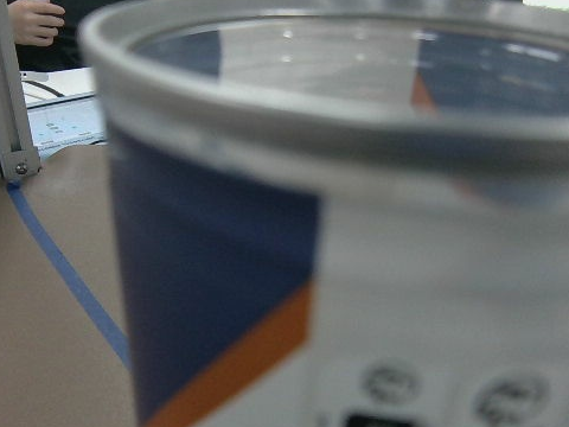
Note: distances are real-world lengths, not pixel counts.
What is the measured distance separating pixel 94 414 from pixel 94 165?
296mm

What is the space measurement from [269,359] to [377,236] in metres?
0.03

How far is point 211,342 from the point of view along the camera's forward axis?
0.12 metres

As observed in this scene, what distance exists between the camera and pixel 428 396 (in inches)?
4.37

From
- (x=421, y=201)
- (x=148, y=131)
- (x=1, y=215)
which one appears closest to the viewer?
(x=421, y=201)

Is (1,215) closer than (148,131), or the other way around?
(148,131)

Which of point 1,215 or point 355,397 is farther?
point 1,215

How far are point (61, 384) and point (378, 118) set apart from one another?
24.8cm

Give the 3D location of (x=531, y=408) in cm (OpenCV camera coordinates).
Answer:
(5.8, 4.6, 12.9)

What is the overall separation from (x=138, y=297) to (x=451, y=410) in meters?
0.08

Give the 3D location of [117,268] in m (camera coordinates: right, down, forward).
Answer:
(-0.115, 0.038, 0.379)

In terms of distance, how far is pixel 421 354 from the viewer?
110 mm

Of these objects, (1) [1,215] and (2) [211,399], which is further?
(1) [1,215]

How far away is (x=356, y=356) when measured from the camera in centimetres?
10.7

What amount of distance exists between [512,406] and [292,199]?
7.0 centimetres

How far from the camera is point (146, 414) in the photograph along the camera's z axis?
141 millimetres

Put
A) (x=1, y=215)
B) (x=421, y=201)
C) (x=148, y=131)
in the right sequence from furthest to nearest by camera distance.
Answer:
(x=1, y=215) → (x=148, y=131) → (x=421, y=201)

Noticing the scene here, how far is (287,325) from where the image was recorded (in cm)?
10.8

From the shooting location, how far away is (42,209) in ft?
1.45

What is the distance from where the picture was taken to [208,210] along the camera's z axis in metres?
0.12

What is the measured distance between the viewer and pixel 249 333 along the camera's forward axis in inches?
4.32

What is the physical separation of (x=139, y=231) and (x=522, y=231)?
8.5cm

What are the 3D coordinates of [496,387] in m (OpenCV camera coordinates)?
(0.046, 0.038, 0.119)
